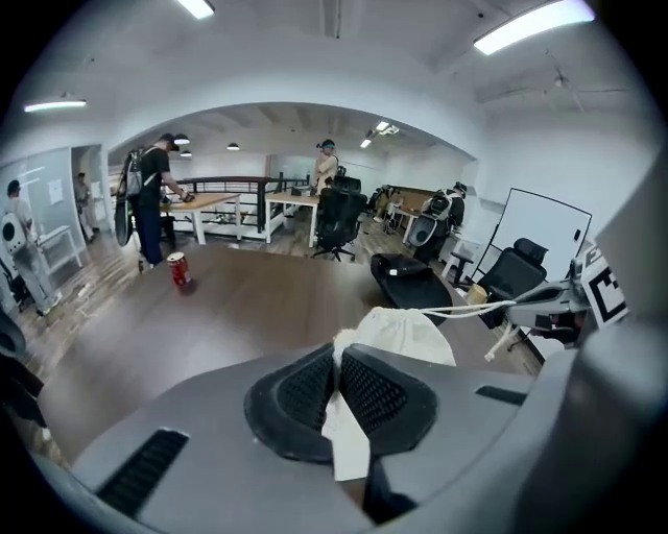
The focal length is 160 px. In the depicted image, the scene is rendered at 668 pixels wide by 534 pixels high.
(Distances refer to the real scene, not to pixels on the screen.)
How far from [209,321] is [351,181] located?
5.523 feet

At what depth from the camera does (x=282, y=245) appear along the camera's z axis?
2.40m

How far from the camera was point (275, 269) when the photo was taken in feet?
1.67

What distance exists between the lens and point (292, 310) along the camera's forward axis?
37.1 centimetres

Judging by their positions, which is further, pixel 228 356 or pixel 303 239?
pixel 303 239

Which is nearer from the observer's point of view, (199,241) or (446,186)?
(199,241)

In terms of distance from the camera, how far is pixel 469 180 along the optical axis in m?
2.08

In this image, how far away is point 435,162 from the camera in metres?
3.20

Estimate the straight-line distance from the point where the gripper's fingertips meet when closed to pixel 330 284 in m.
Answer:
0.38

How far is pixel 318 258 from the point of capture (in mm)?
2229

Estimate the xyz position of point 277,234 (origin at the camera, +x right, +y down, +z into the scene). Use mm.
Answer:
(-1081, -610, 2801)

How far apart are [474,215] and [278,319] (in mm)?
3386

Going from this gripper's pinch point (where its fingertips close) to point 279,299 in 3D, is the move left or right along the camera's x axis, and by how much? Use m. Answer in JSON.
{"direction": "left", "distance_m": 0.154}

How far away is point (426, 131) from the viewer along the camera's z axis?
1.70m

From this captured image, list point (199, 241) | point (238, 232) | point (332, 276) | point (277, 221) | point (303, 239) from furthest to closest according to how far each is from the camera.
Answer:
point (277, 221) → point (303, 239) → point (238, 232) → point (199, 241) → point (332, 276)

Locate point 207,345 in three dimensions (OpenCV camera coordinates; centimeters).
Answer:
(-25.0, 15.5, 23.9)

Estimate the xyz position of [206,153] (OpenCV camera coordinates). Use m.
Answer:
(-4.620, -4.059, 3.953)

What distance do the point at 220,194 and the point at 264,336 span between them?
251.6 centimetres

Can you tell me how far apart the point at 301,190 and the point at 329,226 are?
121.2cm

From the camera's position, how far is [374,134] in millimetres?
3690

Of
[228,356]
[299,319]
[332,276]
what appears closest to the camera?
[228,356]

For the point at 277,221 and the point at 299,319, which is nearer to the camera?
the point at 299,319

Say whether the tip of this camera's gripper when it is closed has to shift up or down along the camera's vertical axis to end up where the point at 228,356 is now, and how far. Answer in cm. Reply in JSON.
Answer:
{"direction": "down", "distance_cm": 11.3}

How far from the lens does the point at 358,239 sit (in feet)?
10.77

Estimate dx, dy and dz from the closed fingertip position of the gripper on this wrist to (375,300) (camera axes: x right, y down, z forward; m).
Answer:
(0.110, 0.048, 0.342)

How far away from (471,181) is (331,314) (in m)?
3.32

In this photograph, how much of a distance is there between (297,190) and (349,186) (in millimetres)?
1312
